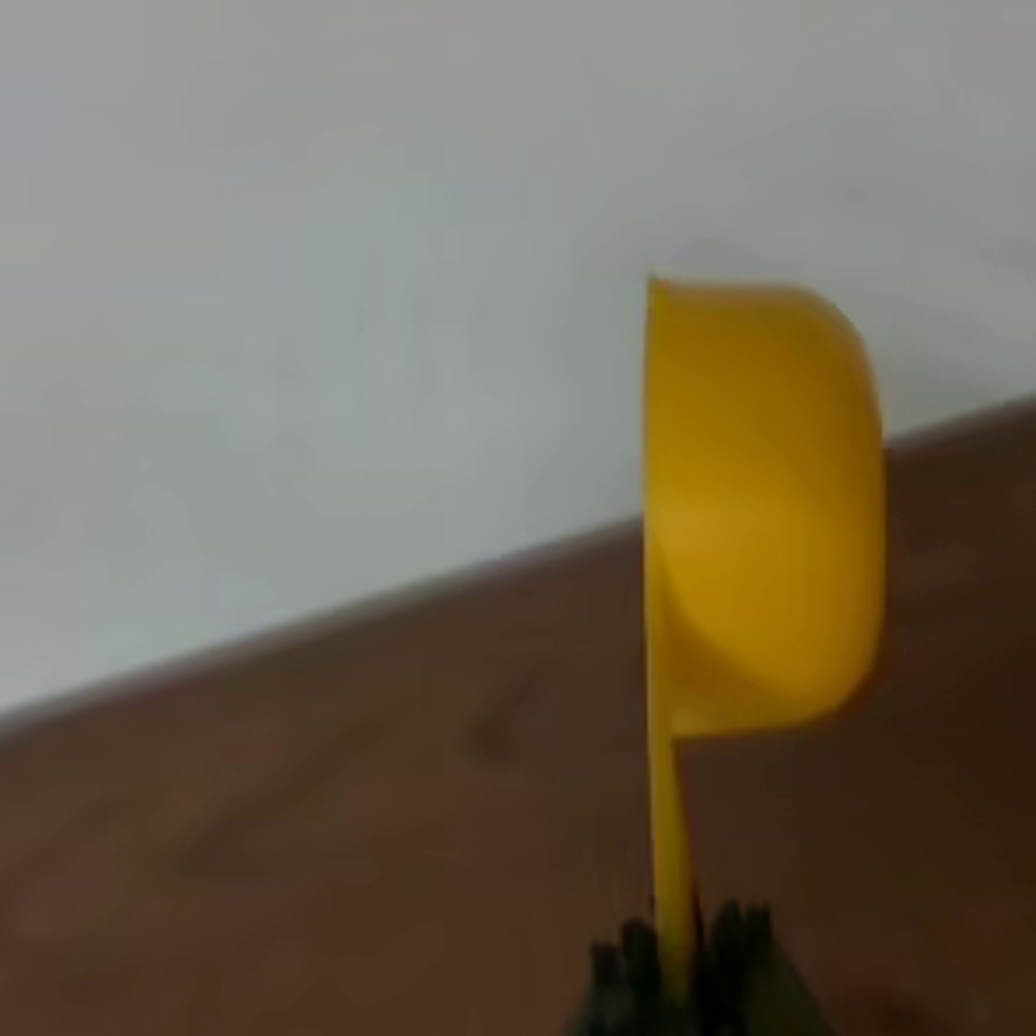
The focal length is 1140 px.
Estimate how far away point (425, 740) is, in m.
0.510
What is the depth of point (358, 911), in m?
0.470
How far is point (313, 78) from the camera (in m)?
0.351
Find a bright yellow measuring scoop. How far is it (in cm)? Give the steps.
Pixel: (764, 474)
Opposite edges: (649, 637), (876, 637)
Size in pixels = 876 - 649 = 227 px
Real size ~ 2.3 cm
Distance from the camera = focal length * real size / size in pixels = 1140 * 2.3 / 227 = 11.6 cm
